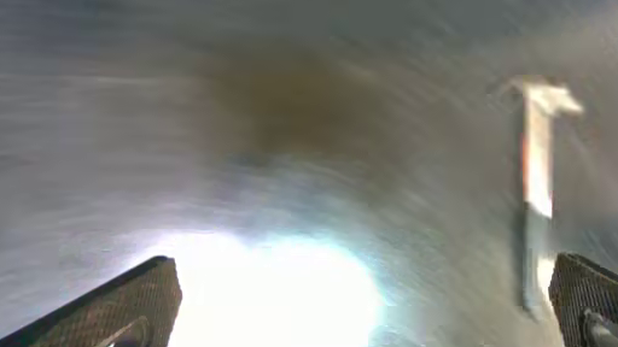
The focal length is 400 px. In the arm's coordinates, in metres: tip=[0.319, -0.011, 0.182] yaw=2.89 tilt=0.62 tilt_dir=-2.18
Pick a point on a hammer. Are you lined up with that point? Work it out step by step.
Hammer: at (536, 192)
Where the gripper would land, going straight down: (305, 205)
Offset right in the image ≈ 0.185 m
Offset up in the image ≈ 0.010 m
Image right, in the arm's axes = (cos(yaw), sin(yaw)) = (cos(2.89), sin(2.89)) = (-0.969, 0.249)
Image up, in the arm's axes = (-sin(yaw), cos(yaw)) = (-0.249, -0.969)
Move = offset right × image right + offset up × image up = 0.185 × (-0.969, 0.249) + 0.010 × (-0.249, -0.969) = (-0.182, 0.036) m
Target = tip + move = (0.319, -0.011) + (-0.182, 0.036) = (0.137, 0.025) m
Distance to move = √((-0.182)² + 0.036²) = 0.186 m
Lined up (within 0.02 m)? 0.186 ≥ 0.02, so no
